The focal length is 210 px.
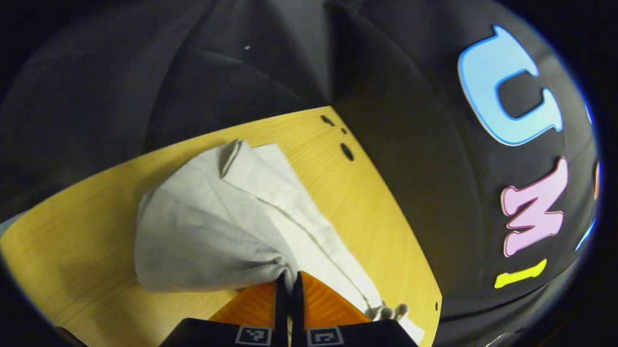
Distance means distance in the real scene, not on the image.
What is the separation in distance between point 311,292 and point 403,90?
1.689 ft

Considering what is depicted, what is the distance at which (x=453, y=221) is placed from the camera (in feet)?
1.657

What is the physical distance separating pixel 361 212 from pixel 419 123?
30.8 centimetres

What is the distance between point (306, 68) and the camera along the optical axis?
1.625 ft

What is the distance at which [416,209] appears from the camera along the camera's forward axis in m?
0.591

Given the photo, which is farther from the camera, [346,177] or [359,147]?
[359,147]

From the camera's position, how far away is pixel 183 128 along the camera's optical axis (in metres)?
0.478

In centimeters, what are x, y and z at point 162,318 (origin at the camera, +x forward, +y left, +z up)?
(7.8, 9.8, -11.3)

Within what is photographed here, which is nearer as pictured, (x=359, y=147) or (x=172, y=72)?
(x=172, y=72)

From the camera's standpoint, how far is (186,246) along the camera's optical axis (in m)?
0.105

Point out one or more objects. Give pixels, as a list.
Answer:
- pale trousers [215, 217]
- wooden counter [73, 250]

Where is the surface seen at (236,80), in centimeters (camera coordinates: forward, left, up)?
(48.2, 19.1, 29.2)

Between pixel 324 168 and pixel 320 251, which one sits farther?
pixel 324 168

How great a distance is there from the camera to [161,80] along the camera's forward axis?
332 millimetres

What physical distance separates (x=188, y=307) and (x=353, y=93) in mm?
603

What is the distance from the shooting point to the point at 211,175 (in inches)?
6.09

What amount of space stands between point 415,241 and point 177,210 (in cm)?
71.0

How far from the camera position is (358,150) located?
587 millimetres
